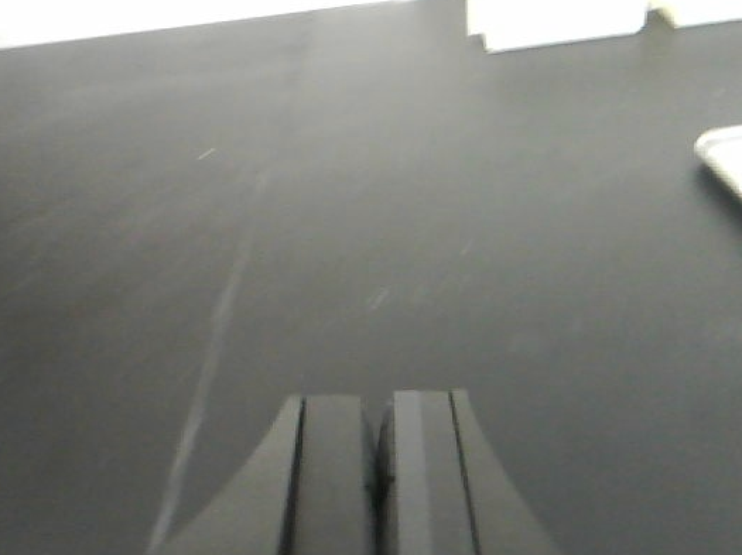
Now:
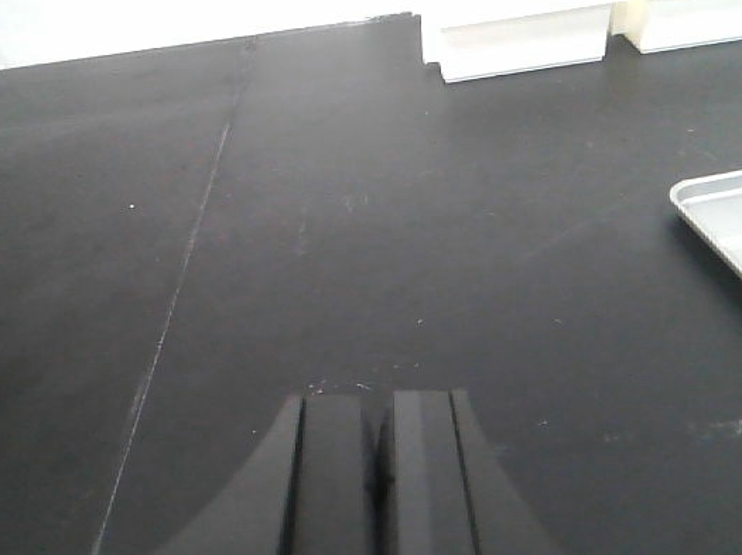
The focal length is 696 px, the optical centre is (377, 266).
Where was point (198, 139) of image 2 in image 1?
[261, 99]
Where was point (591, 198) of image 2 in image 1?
[622, 150]
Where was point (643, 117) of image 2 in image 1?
[674, 83]
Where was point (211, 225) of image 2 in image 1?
[276, 170]
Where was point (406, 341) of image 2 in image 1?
[452, 262]
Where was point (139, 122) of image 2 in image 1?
[206, 85]
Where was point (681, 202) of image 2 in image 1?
[707, 150]
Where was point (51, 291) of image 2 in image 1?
[139, 221]
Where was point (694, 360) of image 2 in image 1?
[706, 279]
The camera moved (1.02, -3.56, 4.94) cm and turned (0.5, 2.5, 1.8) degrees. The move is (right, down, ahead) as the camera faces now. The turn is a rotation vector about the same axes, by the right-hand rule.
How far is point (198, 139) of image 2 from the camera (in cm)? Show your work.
Same point in image 1: (261, 99)
Lens distortion: small
Without the rotation = (261, 99) rotated by (-0.5, -2.5, -1.8) degrees = (225, 108)
Parallax in y = 108 − 139 = -31 px
Pixels from centre = 108 − 266 = -158 px
Depth = (focal length × move down − pixels from centre × move ahead) ÷ parallax = (696 × (-3.56) − (-158) × 4.94) ÷ (-31) = (-2477.76 − (-780.52)) ÷ (-31) = -1697.24 ÷ (-31) = 54.7 cm
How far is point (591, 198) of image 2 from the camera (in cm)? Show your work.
Same point in image 1: (622, 150)
Lens distortion: small
Without the rotation = (622, 150) rotated by (-0.5, -2.5, -1.8) degrees = (584, 151)
Parallax in y = 151 − 198 = -47 px
Pixels from centre = 151 − 266 = -115 px
Depth = (focal length × move down − pixels from centre × move ahead) ÷ parallax = (696 × (-3.56) − (-115) × 4.94) ÷ (-47) = (-2477.76 − (-568.1)) ÷ (-47) = -1909.66 ÷ (-47) = 40.6 cm
